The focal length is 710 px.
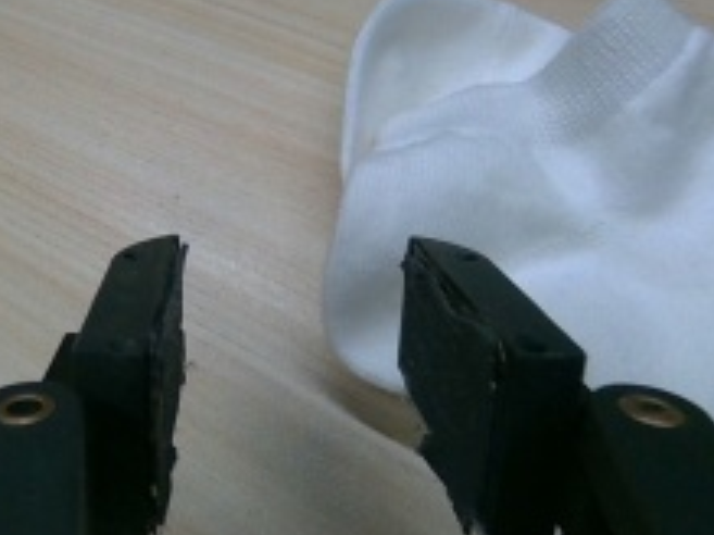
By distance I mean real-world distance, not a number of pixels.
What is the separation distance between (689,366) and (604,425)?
0.065 meters

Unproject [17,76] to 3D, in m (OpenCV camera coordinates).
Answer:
(-0.089, -0.050, 0.173)

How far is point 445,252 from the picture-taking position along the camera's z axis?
0.094 m

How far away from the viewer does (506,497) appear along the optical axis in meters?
0.077

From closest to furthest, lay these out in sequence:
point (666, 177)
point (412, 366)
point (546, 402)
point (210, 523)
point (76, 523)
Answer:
point (76, 523)
point (546, 402)
point (412, 366)
point (210, 523)
point (666, 177)

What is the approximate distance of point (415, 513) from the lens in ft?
0.406

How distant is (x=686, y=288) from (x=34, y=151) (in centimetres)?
14.0

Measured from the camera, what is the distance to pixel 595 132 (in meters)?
0.142

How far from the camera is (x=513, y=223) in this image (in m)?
0.135

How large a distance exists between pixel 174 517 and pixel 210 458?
1.2 centimetres

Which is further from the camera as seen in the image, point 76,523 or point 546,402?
point 546,402

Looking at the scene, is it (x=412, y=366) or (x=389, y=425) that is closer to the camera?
(x=412, y=366)

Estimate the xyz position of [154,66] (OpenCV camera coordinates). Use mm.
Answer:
(-52, -52, 176)

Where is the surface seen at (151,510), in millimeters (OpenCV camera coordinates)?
(-22, 26, 73)

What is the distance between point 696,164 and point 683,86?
0.049ft

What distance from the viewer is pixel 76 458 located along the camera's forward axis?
58mm

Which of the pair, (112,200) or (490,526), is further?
(112,200)

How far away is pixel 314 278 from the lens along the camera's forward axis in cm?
14.6

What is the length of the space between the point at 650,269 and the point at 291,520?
7.7 centimetres

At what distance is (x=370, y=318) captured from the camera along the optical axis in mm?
128

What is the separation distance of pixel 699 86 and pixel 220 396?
106mm

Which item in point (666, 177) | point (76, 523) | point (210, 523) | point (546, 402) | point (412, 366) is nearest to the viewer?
point (76, 523)

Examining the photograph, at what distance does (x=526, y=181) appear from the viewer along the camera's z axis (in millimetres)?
137
